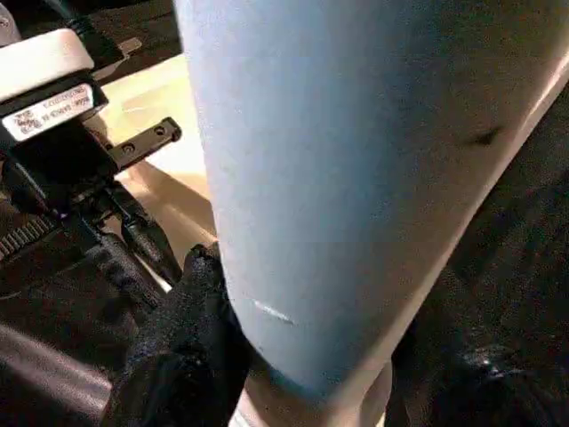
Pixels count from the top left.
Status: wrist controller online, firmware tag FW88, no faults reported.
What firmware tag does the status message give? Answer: The status message gives the firmware tag FW88.
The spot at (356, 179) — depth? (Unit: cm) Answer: 4.3 cm
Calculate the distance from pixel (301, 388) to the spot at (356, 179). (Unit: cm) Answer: 5.4 cm
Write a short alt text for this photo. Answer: A close-up of a large, smooth, pale object between dark gripper fingers, with a black device at the left.
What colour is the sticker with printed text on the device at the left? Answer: The sticker is white.
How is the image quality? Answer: Grainy and somewhat blurry, with uneven lighting.
